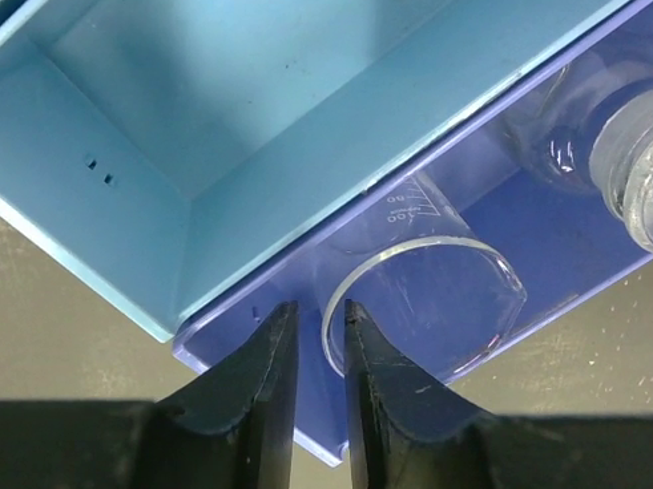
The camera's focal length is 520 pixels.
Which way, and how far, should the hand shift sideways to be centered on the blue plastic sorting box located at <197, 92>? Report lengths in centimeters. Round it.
Left by 4 cm
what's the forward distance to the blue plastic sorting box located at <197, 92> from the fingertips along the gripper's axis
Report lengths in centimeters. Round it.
About 7 cm
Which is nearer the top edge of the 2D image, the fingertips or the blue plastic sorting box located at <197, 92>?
The blue plastic sorting box located at <197, 92>
